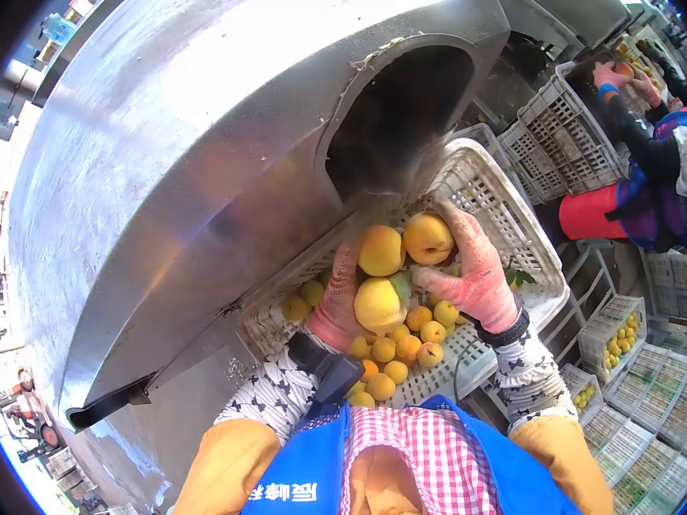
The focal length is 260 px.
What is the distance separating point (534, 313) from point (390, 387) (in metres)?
0.34

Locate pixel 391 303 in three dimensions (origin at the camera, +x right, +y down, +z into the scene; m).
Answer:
(0.050, 0.047, 0.268)

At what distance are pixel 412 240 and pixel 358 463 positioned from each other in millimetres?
224

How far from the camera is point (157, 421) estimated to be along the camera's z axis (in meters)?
1.56

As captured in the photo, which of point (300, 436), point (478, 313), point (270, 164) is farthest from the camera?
point (478, 313)

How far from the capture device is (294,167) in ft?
0.53

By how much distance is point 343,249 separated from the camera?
0.28 m

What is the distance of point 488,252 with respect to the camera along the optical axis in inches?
9.78

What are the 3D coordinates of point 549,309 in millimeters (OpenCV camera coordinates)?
(375, 94, 367)

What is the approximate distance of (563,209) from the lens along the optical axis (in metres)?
0.65

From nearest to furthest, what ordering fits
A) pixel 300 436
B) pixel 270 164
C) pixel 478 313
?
pixel 270 164 → pixel 300 436 → pixel 478 313

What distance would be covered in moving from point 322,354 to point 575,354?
1836 mm

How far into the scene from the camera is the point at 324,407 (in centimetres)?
29.8

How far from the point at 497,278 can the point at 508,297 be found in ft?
0.13

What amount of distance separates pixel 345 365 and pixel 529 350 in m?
0.23

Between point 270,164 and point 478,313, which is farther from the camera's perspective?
point 478,313

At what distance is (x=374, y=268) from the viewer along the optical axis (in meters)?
0.28

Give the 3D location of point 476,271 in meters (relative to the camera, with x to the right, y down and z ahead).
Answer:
(0.138, 0.014, 0.249)

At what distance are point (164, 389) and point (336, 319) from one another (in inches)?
76.90

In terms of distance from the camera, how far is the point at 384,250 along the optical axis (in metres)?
0.27

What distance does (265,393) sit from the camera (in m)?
0.29

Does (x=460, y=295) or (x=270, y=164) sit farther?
(x=460, y=295)
